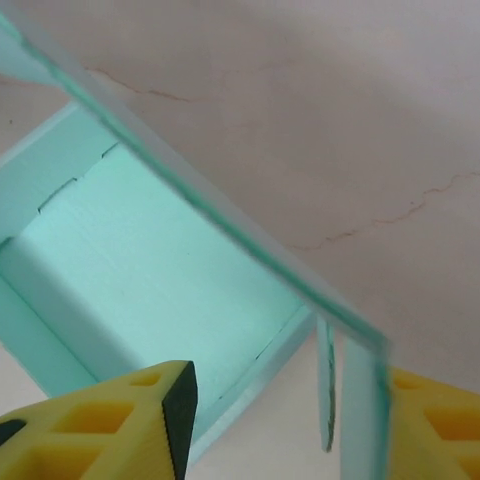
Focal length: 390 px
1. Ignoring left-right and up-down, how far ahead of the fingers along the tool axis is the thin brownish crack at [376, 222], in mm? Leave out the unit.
132
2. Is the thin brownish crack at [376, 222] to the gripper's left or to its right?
right
